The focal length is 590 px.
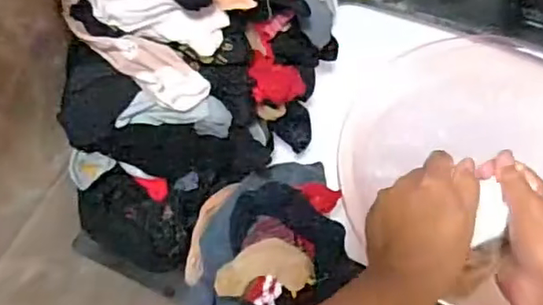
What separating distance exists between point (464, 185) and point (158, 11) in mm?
274

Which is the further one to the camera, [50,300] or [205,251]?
[50,300]

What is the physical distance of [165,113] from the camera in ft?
1.601

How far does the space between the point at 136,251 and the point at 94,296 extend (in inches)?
8.30

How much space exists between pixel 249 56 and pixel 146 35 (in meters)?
0.091

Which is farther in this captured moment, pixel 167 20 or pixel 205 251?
pixel 205 251

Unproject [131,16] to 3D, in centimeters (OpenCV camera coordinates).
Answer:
(-10.8, -10.8, 46.5)

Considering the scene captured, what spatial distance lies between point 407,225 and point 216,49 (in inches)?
8.23

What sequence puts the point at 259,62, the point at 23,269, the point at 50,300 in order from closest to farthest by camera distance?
the point at 259,62
the point at 23,269
the point at 50,300

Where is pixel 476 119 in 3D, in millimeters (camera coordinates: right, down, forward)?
(241, -39, 663)

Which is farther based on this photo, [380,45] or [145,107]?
[380,45]

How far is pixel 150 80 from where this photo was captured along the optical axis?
18.21 inches

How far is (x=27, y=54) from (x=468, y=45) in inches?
18.63

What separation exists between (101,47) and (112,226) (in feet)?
0.582

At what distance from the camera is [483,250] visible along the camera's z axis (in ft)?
1.503

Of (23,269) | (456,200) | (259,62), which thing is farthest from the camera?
(23,269)

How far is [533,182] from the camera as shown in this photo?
461 mm

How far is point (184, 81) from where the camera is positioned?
0.467 metres

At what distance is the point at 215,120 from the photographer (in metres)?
0.492

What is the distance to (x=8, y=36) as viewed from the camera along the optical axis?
454mm

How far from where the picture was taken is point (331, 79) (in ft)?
2.436

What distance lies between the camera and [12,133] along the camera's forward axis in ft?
1.616

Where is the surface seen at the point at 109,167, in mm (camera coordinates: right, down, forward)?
(-137, 11, 526)
